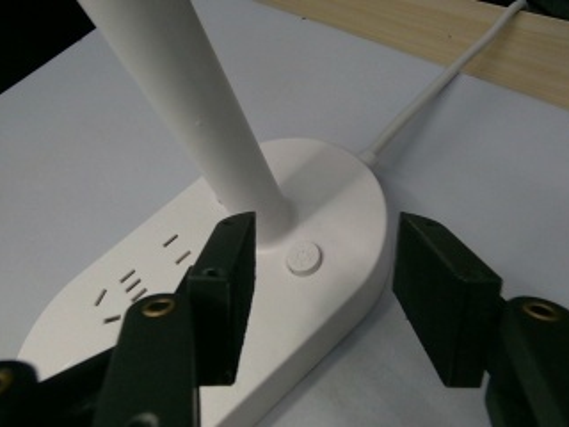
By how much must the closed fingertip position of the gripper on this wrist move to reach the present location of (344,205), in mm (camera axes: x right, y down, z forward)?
(15, -10, 50)

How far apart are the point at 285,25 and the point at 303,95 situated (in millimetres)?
86

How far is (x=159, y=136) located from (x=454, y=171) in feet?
0.634

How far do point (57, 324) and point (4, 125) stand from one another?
0.851ft

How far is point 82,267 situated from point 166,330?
0.629 ft

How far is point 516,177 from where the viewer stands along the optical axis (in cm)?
18.2

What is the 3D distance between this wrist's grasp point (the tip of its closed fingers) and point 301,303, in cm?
4.2

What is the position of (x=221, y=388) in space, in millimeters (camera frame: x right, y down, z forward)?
(-22, 61, 135)

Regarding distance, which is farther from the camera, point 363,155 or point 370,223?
point 363,155

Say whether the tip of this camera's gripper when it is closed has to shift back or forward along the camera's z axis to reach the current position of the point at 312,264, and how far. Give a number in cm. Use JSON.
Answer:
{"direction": "forward", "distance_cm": 3.7}

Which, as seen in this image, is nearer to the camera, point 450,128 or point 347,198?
point 347,198

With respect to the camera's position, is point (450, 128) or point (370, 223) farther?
point (450, 128)

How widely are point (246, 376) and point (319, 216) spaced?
0.224ft

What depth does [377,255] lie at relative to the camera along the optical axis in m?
0.146

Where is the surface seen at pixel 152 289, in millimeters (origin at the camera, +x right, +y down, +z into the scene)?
(-57, 32, 166)

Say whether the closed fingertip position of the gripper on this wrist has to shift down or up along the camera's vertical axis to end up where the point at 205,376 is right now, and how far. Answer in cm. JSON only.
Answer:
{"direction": "down", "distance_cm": 2.4}

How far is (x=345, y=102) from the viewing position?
0.239 m

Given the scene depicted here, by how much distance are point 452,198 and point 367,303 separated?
2.82 inches

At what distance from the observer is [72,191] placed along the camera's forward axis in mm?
266

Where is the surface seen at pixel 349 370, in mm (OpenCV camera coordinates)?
(26, 64, 156)

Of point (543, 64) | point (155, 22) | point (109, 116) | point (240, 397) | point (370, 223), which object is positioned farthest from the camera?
point (109, 116)

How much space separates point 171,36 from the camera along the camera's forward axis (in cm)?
9.0

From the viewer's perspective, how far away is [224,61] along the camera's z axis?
300 millimetres

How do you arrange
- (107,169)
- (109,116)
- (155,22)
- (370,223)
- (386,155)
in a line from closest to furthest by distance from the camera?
(155,22), (370,223), (386,155), (107,169), (109,116)

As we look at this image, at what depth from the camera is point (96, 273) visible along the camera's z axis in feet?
0.590

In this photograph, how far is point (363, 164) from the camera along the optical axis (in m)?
0.172

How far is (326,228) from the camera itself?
159mm
